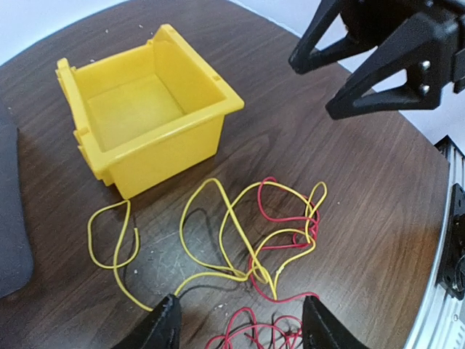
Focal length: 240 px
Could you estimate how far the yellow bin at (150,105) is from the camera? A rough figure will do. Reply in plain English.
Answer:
Estimated at 257 mm.
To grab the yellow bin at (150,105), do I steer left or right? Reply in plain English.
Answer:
From what I can see, left.
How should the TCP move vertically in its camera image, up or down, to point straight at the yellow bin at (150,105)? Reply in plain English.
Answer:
Up, in the camera frame.
